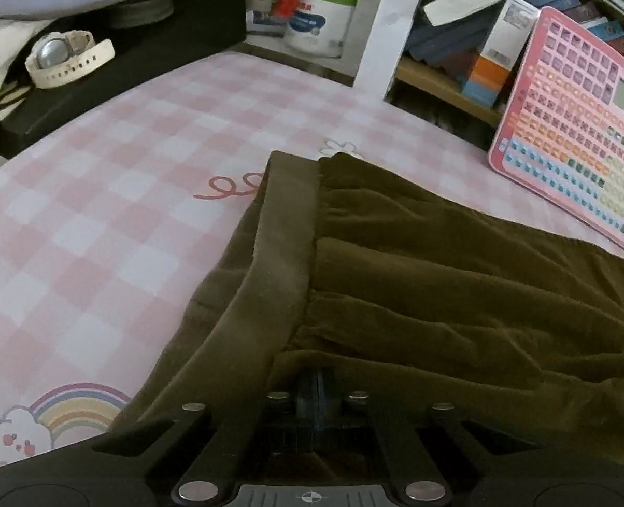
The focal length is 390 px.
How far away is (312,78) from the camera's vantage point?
423 millimetres

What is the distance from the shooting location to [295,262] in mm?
184

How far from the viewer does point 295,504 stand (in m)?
0.05

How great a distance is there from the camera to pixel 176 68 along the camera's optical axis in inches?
14.66

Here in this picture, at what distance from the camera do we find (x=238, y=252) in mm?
196

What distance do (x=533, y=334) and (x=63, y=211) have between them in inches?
11.45

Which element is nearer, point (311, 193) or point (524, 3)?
point (311, 193)

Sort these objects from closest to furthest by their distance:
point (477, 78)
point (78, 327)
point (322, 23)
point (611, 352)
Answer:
1. point (78, 327)
2. point (611, 352)
3. point (477, 78)
4. point (322, 23)

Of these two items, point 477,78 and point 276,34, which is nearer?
point 477,78

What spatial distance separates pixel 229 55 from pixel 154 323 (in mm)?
384

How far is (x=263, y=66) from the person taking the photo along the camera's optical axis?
420mm

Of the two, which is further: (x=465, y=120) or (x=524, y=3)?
(x=465, y=120)

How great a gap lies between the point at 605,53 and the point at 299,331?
0.46 m

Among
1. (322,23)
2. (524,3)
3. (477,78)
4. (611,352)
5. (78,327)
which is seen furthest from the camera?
(322,23)

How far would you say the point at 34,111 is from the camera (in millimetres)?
249

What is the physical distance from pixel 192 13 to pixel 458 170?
0.34 m

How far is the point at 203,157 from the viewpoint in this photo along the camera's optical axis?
0.27m

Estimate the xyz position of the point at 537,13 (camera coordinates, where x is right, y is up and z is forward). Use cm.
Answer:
(24.4, 26.9, 31.0)

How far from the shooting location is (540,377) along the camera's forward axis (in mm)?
165

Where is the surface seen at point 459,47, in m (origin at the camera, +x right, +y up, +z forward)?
(0.183, 0.262, 0.412)

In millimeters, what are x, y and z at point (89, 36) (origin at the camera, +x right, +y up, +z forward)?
(-202, 205, 271)

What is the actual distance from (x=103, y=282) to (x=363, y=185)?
15.9cm

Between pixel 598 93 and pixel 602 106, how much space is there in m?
0.01
